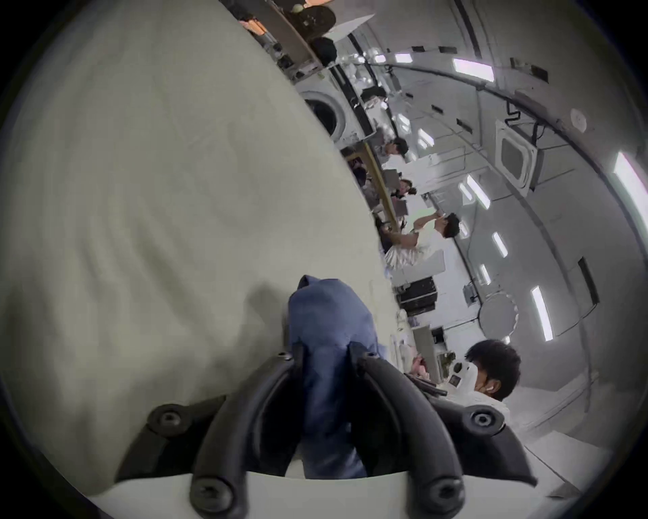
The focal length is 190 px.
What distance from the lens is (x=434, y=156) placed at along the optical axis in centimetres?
560.3

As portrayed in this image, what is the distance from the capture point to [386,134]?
153.0 centimetres

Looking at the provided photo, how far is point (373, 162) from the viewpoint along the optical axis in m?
1.359

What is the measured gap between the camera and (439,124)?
18.801 ft

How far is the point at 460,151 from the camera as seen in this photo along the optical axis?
5.075 meters

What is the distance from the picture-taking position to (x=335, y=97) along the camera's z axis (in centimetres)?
93.9

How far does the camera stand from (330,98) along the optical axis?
945 millimetres

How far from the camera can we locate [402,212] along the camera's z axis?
2.324 m
